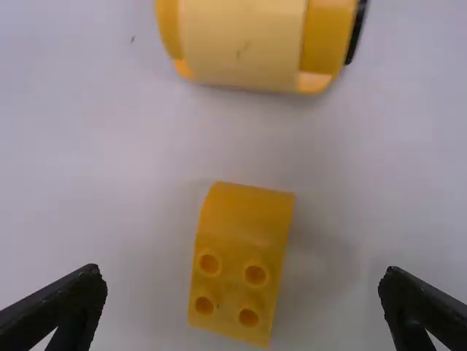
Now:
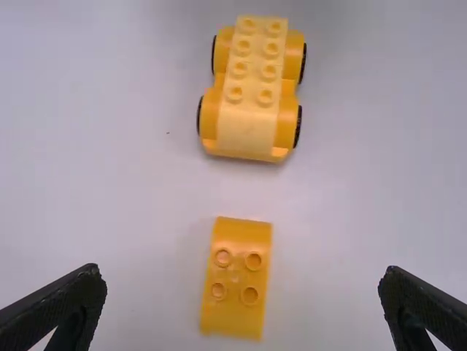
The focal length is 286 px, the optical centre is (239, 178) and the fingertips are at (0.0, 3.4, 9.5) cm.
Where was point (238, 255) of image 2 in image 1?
[236, 254]
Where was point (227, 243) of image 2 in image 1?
[221, 235]
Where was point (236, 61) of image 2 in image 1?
out of view
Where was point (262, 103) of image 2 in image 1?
out of view
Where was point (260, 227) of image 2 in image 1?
[274, 203]
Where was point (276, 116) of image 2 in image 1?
[305, 4]
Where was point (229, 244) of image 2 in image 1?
[224, 237]
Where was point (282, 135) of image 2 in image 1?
[316, 49]
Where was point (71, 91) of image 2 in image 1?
out of view
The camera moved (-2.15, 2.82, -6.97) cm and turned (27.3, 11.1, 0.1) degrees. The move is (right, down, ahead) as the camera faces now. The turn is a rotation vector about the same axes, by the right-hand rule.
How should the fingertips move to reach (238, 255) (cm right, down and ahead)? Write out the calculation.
Match in image 1: (236, 254)
Lens distortion: small
Without the rotation = (236, 254) rotated by (-27.3, -11.1, -0.1) degrees = (169, 443)
Disparity in y = 443 - 255 = 188 px
Pixels from centre = 443 - 178 = 265 px
Depth = (focal length · move down - pixels from centre · move ahead) / disparity = (286 · 2.82 - 265 · (-6.97)) / 188 = (806.52 - (-1847.05)) / 188 = 2653.57 / 188 = 14.1 cm
Right of the camera = (x - centre x) · depth / focal length = (238 - 239) · 14.1 / 286 = 0.0 cm
Down from the camera = (y - centre y) · depth / focal length = (255 - 178) · 14.1 / 286 = 3.8 cm
From the fingertips = (right, down, depth) - fingertips = (0.0, 3.8, 14.1) - (0.0, 3.4, 9.5) = (0.0, 0.4, 4.6) cm
Would the fingertips close on that exact spot? no
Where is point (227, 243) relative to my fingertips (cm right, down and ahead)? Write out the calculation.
Match in image 1: (221, 235)
Lens distortion: small
Without the rotation = (221, 235) rotated by (-27.3, -11.1, -0.1) degrees = (151, 413)
Disparity in y = 413 - 243 = 170 px
Pixels from centre = 413 - 178 = 235 px
Depth = (focal length · move down - pixels from centre · move ahead) / disparity = (286 · 2.82 - 235 · (-6.97)) / 170 = (806.52 - (-1637.95)) / 170 = 2444.47 / 170 = 14.4 cm
Right of the camera = (x - centre x) · depth / focal length = (227 - 239) · 14.4 / 286 = -0.6 cm
Down from the camera = (y - centre y) · depth / focal length = (243 - 178) · 14.4 / 286 = 3.3 cm
From the fingertips = (right, down, depth) - fingertips = (-0.6, 3.3, 14.4) - (0.0, 3.4, 9.5) = (-0.6, -0.1, 4.9) cm
Would the fingertips close on that exact spot? no
